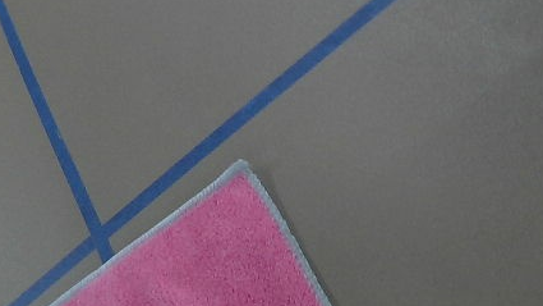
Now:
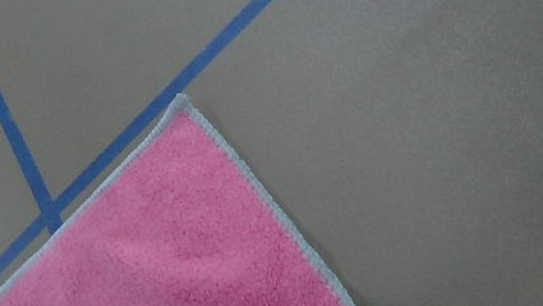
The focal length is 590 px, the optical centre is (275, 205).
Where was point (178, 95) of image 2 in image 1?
[232, 152]
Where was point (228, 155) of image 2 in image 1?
[280, 228]
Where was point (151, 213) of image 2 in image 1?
[204, 264]
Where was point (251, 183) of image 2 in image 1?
[297, 259]
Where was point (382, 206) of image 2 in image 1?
out of view
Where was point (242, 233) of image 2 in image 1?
[285, 305]
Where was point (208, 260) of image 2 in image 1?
out of view
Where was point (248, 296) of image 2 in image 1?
out of view
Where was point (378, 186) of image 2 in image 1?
[411, 291]
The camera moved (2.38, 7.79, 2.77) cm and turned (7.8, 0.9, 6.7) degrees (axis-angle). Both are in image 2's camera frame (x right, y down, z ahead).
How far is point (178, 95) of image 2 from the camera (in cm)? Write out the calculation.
In image 1: (232, 152)
Lens distortion: small
With the camera's turn undone = (232, 152) rotated by (-7.8, -0.9, -6.7) degrees = (222, 238)
Disparity in y = 238 - 95 = 143 px
Pixels from centre = 238 - 205 = 33 px
Depth = (focal length * move down - pixels from centre * move ahead) / disparity = (590 * 7.79 - 33 * 2.77) / 143 = (4596.1 - 91.41) / 143 = 4504.69 / 143 = 31.5 cm
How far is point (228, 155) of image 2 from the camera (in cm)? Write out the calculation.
In image 1: (280, 228)
Lens distortion: small
With the camera's turn undone = (280, 228) rotated by (-7.8, -0.9, -6.7) degrees = (278, 309)
Disparity in y = 309 - 155 = 154 px
Pixels from centre = 309 - 205 = 104 px
Depth = (focal length * move down - pixels from centre * move ahead) / disparity = (590 * 7.79 - 104 * 2.77) / 154 = (4596.1 - 288.08) / 154 = 4308.02 / 154 = 28.0 cm
